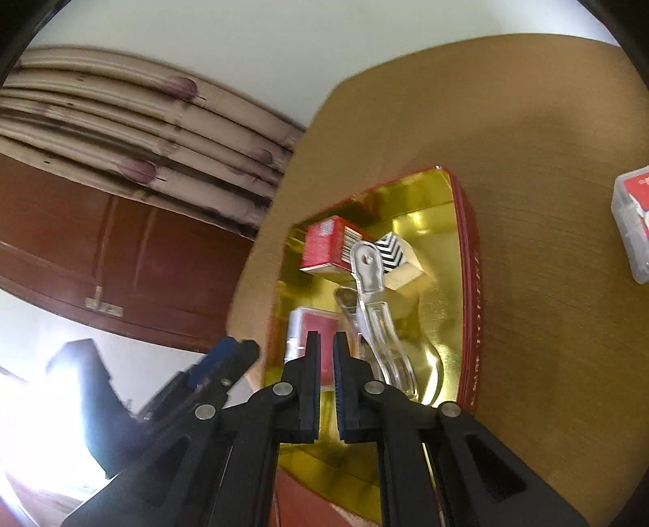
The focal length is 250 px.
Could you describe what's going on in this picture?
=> A black two-fingered gripper is reaching toward a shiny container on a brown tabletop, which holds a few small boxes and some metal items. A clear plastic case with a red label sits off to the right. Patterned curtains and reddish-brown wooden panels are in the background.
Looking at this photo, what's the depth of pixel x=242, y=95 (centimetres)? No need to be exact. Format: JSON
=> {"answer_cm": 63}
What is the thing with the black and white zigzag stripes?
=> A small pale block
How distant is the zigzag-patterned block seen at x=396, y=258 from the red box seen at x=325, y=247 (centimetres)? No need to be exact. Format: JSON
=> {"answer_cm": 6}
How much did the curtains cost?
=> I can't tell their price from a photo.
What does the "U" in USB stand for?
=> Universal
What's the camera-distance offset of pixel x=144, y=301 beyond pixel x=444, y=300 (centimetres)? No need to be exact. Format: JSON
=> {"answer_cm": 68}
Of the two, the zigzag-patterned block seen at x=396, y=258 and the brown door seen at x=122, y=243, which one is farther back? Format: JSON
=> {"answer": "brown door"}
